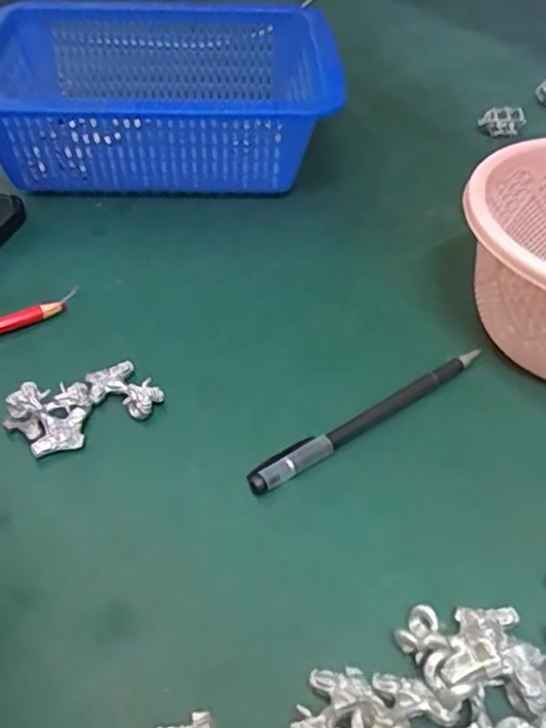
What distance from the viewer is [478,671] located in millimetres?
248

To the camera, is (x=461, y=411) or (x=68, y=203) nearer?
(x=461, y=411)

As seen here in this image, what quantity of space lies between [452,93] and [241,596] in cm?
51.1

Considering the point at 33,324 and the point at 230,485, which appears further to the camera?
the point at 33,324

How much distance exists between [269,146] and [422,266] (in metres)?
0.13

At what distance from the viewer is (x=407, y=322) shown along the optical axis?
0.40 metres

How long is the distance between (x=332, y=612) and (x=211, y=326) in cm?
17.4

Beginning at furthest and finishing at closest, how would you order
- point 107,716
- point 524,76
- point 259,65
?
point 524,76 → point 259,65 → point 107,716

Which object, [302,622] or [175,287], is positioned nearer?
[302,622]

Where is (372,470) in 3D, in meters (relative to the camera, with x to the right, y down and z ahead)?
(0.048, 0.051, 0.331)

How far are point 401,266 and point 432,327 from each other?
61 millimetres

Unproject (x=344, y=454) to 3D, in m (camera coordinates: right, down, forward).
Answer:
(0.035, 0.044, 0.337)

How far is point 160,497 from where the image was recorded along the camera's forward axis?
31.8cm

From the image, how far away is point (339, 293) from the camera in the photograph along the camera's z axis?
1.366 ft

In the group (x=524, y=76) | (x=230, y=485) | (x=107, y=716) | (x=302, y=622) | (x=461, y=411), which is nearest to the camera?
(x=107, y=716)

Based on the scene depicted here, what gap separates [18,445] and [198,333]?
11.5cm

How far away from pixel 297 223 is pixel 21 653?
1.011 ft

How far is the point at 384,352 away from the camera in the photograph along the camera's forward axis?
382 millimetres

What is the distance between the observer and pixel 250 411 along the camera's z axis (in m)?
0.35

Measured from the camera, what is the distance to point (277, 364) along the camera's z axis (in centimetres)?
37.6

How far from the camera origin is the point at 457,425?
35.2 centimetres

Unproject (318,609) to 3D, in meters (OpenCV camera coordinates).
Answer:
(0.019, 0.101, 0.287)

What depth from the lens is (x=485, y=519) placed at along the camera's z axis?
1.039 feet
